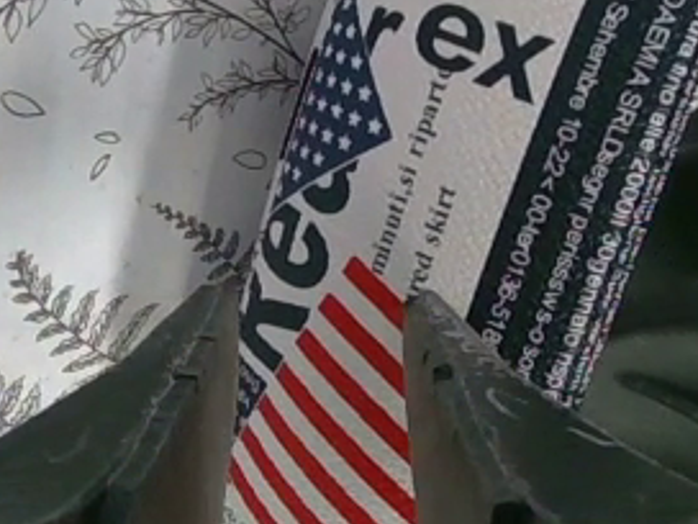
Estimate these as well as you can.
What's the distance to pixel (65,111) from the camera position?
167 millimetres.
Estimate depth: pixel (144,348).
116 millimetres.
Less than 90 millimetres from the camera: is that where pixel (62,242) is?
No.
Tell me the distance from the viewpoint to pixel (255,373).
169 millimetres.
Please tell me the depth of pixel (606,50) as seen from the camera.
139 millimetres.
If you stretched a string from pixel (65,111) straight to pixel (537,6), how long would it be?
80 millimetres.
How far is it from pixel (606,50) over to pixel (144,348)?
75 millimetres.
